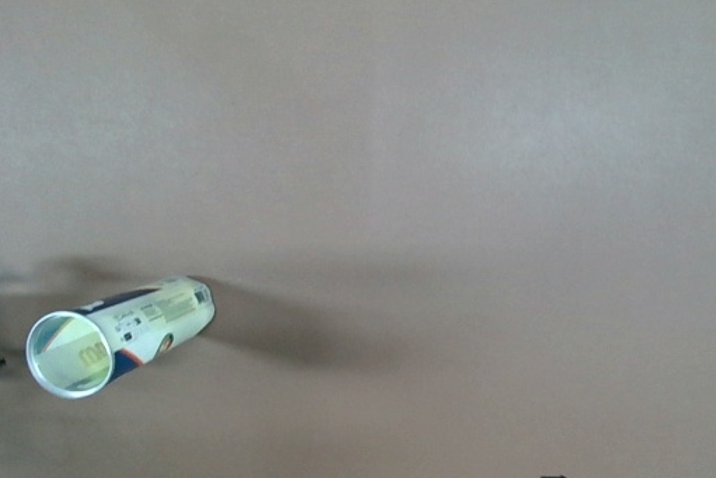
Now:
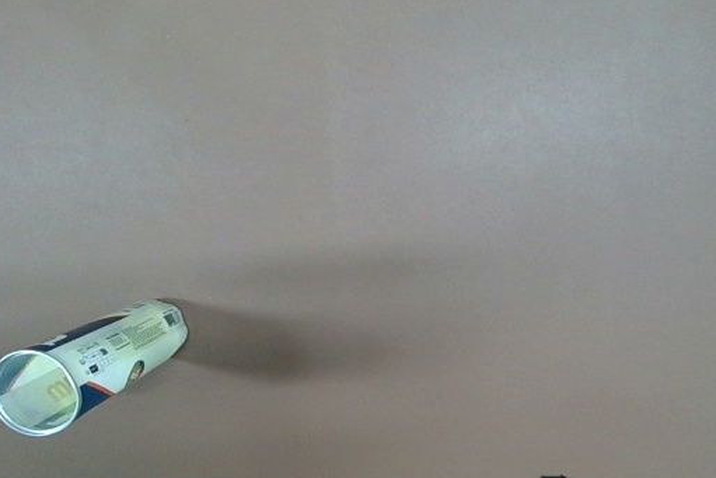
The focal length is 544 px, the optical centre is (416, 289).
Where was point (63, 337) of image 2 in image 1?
[101, 303]
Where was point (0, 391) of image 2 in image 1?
[37, 350]
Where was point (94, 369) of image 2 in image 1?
[128, 337]
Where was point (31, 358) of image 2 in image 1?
[68, 321]
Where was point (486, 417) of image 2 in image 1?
[503, 419]
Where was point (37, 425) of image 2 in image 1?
[68, 387]
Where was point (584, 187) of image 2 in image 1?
[620, 198]
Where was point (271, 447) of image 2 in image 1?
[286, 432]
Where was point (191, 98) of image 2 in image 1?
[239, 82]
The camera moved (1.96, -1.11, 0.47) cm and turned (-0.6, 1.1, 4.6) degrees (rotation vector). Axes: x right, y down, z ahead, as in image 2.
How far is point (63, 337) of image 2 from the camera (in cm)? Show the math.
Match in image 1: (101, 303)
Lens distortion: small
Corrected for the turn = (101, 303) rotated by (0.6, -1.1, -4.6) degrees = (89, 323)
Disparity in x = 89 - 63 = 26 px
Pixels from centre = 89 - 416 = -327 px
Depth = (focal length · move right - pixels from centre · move ahead) / disparity = (544 · 1.96 - (-327) · 0.47) / 26 = (1066.24 - (-153.69)) / 26 = 1219.93 / 26 = 46.9 cm
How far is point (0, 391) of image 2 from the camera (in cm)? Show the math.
Match in image 1: (37, 350)
Lens distortion: small
Corrected for the turn = (37, 350) rotated by (0.6, -1.1, -4.6) degrees = (28, 376)
Disparity in x = 28 - 0 = 28 px
Pixels from centre = 28 - 416 = -388 px
Depth = (focal length · move right - pixels from centre · move ahead) / disparity = (544 · 1.96 - (-388) · 0.47) / 28 = (1066.24 - (-182.36)) / 28 = 1248.6 / 28 = 44.6 cm
